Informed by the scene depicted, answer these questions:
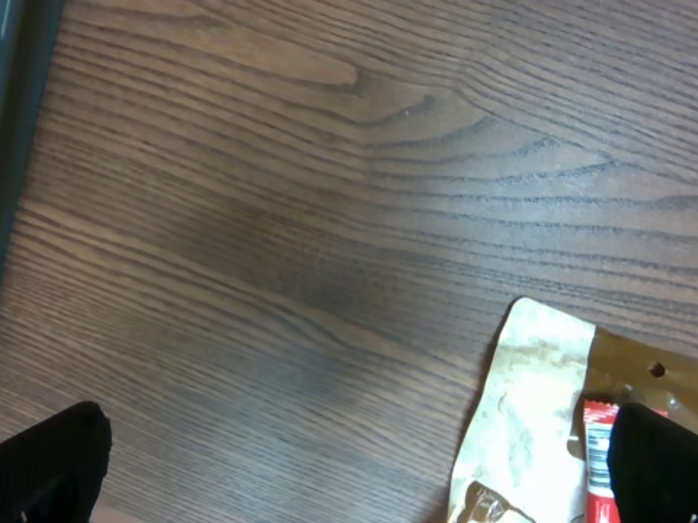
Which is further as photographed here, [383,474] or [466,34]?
[383,474]

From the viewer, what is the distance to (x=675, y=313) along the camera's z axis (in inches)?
9.26

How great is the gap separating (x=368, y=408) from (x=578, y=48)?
21.1 centimetres

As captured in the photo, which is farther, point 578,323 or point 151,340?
point 151,340

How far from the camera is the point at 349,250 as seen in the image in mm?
248

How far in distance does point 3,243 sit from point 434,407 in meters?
0.256

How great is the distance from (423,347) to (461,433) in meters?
0.052

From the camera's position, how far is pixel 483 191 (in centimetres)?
23.7

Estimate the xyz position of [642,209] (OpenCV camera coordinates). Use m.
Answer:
(0.145, -0.025, 0.230)

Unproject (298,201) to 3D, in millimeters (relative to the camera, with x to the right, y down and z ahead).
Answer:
(-26, -31, 247)

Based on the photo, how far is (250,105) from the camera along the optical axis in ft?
0.797

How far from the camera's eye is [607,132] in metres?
0.227

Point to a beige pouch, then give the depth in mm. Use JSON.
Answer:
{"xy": [540, 407], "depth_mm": 245}

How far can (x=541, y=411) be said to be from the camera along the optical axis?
0.245 m

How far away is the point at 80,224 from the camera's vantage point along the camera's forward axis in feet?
0.859

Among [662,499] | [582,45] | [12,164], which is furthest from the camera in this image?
[12,164]

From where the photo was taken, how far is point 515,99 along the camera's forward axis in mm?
229

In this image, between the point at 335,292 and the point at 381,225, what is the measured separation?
43 mm
